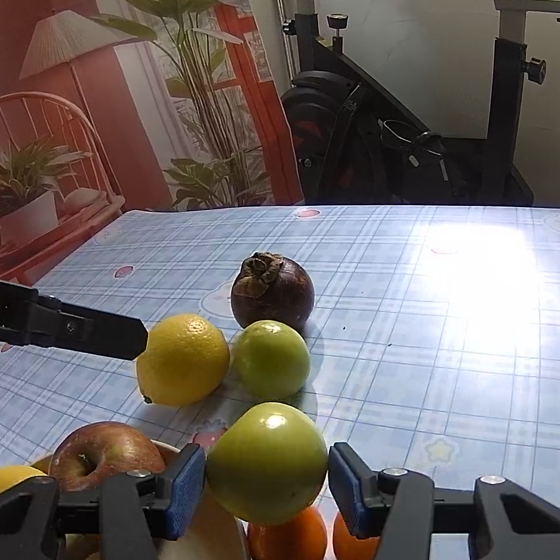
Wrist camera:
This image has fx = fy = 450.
<question>What is the depth of the potted plant relative to the tan plate at (208, 540), as seen from the camera: farther or closer?</question>
<answer>farther</answer>
<question>Quick check: is the green apple at (267, 464) less than 0.02 m wide?</question>
<answer>no</answer>
<question>To end up at the red apple at (103, 454), does the green apple at (267, 464) have to move farther from the camera or closer to it?</question>
<answer>farther</answer>
<question>Which direction in the image, down or up, should the red apple at (103, 454) be moved toward the potted plant?</question>
<answer>up</answer>
<question>I need the image direction: is the red apple at (103, 454) up or down from the tan plate at (208, 540) in this shot?</question>
<answer>up</answer>
